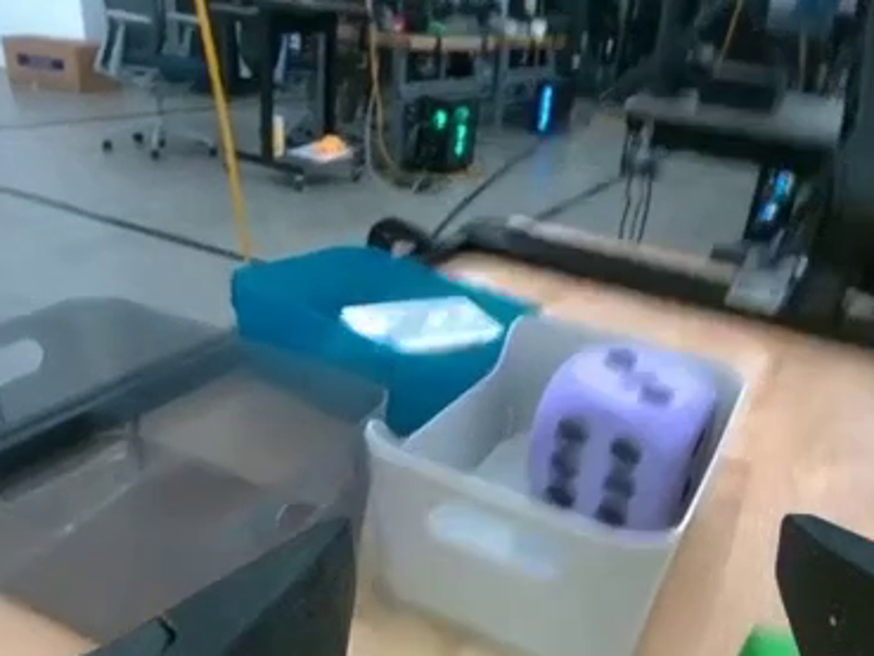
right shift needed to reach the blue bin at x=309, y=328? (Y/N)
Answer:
N
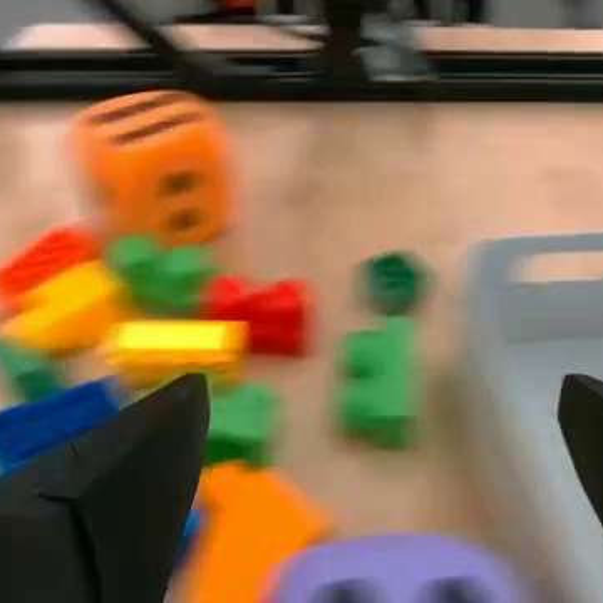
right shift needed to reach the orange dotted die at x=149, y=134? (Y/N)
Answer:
N
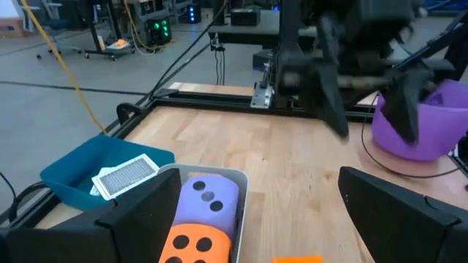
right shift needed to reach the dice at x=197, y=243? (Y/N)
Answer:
N
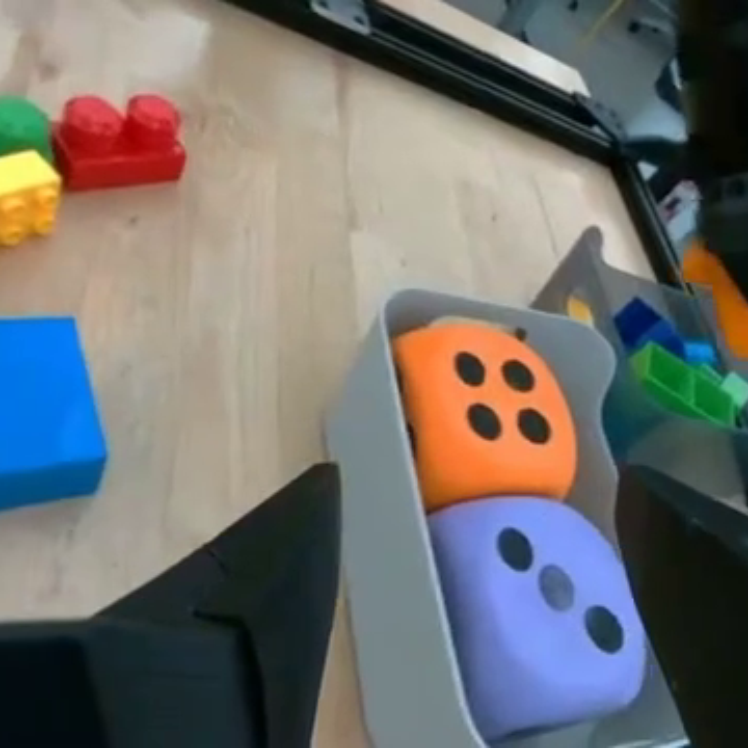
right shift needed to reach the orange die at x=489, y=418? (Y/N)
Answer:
Y
